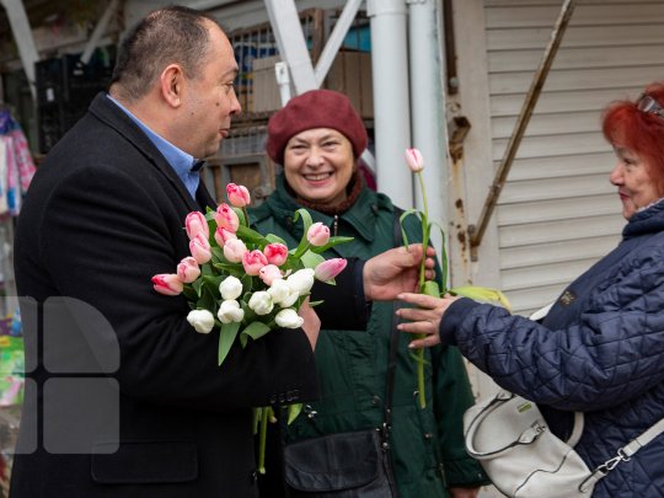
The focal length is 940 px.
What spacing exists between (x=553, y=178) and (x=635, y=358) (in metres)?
1.74

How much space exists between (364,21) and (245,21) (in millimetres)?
791

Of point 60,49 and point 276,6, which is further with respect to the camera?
point 60,49

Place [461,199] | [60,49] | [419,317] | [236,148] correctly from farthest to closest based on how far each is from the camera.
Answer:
[60,49]
[236,148]
[461,199]
[419,317]

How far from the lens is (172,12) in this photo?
6.55ft

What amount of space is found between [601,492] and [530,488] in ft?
0.55

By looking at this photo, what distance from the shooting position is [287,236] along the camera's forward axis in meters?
2.77

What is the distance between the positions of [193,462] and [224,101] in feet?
2.48

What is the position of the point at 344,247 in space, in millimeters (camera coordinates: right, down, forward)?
(39, -4, 2811)

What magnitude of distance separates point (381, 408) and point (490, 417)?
358 mm

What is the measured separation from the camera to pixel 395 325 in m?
2.72

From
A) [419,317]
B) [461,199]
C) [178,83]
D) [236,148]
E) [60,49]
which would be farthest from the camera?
[60,49]

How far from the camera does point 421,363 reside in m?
2.62

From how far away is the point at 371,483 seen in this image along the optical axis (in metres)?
2.53

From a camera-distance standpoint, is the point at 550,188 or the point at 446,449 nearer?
the point at 446,449

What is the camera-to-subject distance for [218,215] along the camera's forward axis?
69.7 inches

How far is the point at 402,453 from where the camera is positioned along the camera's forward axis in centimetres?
266

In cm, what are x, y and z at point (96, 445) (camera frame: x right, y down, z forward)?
(-46, 38, 185)

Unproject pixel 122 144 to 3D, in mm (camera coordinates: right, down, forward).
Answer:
(-411, -205, 1862)

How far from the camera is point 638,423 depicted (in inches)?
83.5

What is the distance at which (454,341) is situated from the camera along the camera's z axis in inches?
91.1

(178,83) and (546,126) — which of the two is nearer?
(178,83)

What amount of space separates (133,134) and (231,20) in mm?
2954
